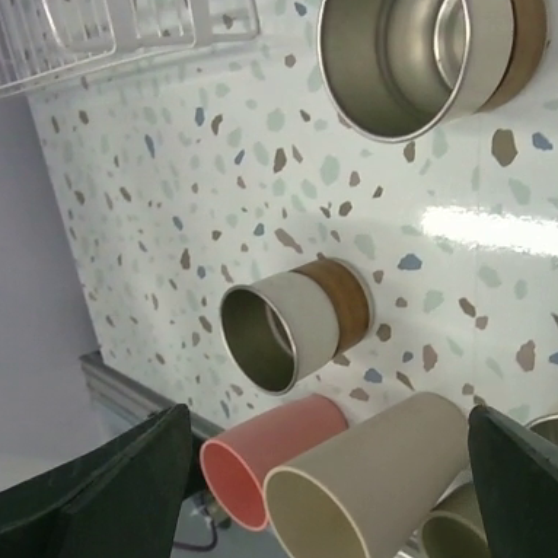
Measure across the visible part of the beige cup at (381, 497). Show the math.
Actual span ≈ 7.2 cm
Opposite edges: (347, 432), (405, 541)
Apparent span = √((405 − 347)² + (541 − 432)²) = 123 px
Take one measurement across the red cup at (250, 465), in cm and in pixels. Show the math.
Actual span ≈ 10.9 cm
Opposite edges: (220, 503), (306, 398)
Apparent span = √((306 − 220)² + (503 − 398)²) = 136 px
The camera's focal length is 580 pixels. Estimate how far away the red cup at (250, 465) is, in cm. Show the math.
Depth = focal length × actual span / apparent span = 580 × 10.9 / 136 = 46.5 cm
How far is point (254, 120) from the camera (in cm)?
42.1
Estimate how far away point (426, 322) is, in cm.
38.2
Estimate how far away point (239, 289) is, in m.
0.37
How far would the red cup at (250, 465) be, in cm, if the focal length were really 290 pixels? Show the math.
Depth = focal length × actual span / apparent span = 290 × 10.9 / 136 = 23.2 cm
